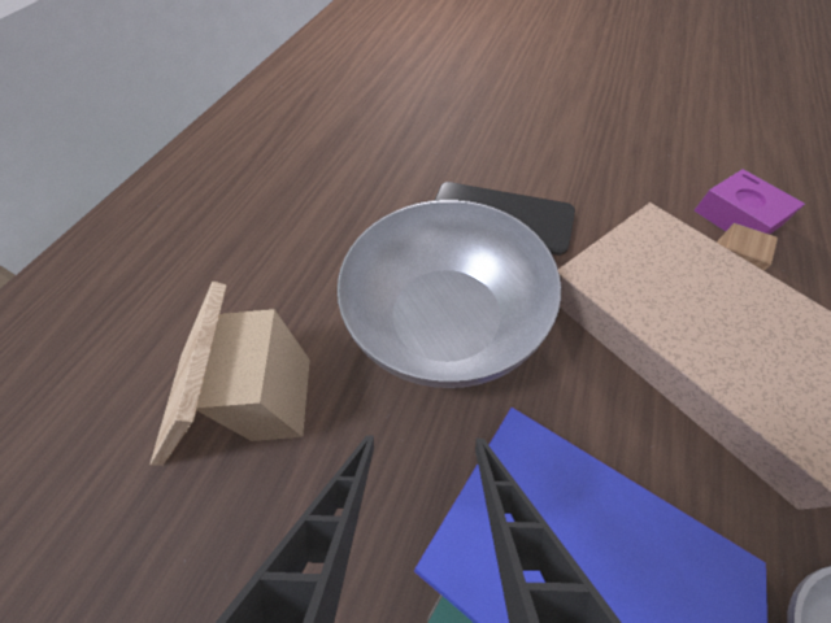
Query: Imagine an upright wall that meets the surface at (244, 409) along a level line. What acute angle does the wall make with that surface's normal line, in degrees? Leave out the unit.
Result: 88
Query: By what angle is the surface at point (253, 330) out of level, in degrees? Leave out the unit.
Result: 0
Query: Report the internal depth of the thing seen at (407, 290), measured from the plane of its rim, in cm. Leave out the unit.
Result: 5
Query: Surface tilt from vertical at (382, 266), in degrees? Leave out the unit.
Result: 44
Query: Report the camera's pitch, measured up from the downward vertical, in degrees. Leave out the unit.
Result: 32
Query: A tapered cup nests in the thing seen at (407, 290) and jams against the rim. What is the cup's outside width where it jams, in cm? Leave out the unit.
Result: 17
